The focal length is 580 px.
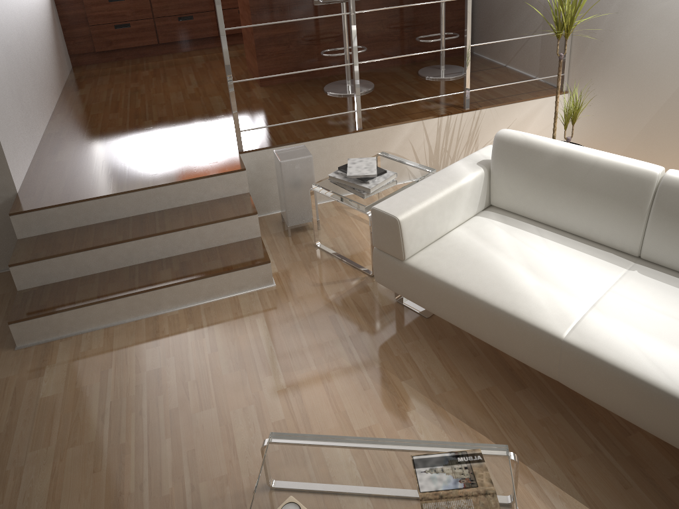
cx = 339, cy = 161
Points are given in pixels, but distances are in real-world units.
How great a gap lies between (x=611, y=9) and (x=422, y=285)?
87.9 inches

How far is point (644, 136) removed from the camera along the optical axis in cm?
344

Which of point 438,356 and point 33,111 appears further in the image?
point 33,111

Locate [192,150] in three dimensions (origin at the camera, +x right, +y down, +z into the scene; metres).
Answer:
(-0.89, -0.07, 3.52)

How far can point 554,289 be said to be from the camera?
2.14 m

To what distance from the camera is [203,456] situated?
6.77 ft

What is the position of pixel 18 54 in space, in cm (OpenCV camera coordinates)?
(-207, -69, 375)

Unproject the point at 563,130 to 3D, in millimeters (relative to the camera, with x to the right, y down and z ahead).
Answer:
(1593, -224, 4132)

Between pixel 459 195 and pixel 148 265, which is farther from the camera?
pixel 148 265

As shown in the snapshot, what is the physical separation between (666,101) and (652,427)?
2046 millimetres

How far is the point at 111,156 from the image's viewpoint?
11.6ft

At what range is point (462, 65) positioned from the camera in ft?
15.7

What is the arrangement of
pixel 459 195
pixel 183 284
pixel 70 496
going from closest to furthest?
pixel 70 496, pixel 459 195, pixel 183 284

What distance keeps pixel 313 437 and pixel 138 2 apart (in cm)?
497

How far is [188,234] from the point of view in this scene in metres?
2.99

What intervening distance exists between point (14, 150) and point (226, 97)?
1.60 m

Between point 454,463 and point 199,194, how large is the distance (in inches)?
79.3

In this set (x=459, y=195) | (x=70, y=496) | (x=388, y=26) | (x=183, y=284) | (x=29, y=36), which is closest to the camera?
(x=70, y=496)

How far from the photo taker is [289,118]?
3.92m

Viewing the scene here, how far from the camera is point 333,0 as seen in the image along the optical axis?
157 inches

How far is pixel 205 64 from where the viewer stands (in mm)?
5474

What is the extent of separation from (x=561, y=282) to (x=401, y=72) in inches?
112
